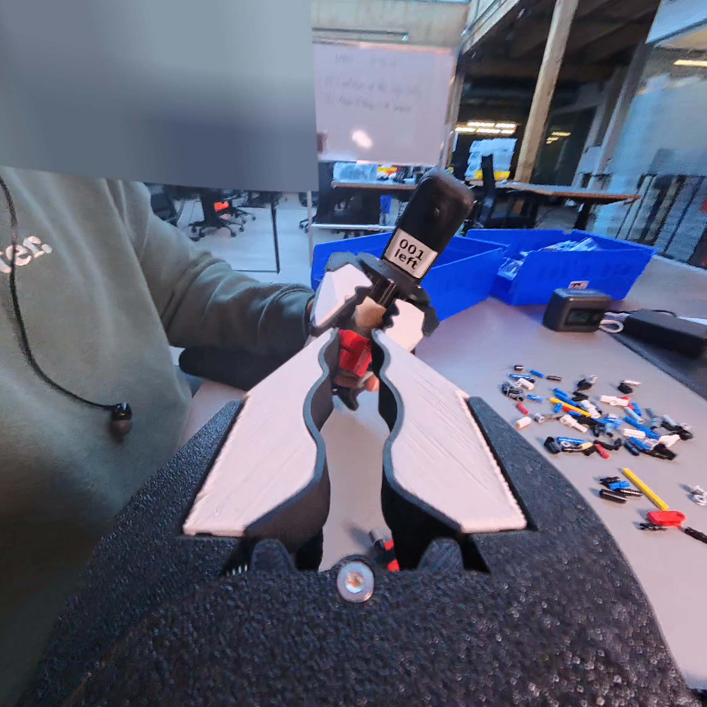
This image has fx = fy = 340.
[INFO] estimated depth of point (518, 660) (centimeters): 4.2
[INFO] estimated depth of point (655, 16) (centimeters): 416.5
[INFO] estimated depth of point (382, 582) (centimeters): 5.0
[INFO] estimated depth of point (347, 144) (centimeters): 229.9
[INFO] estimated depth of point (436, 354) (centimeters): 45.6
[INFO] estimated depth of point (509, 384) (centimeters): 38.6
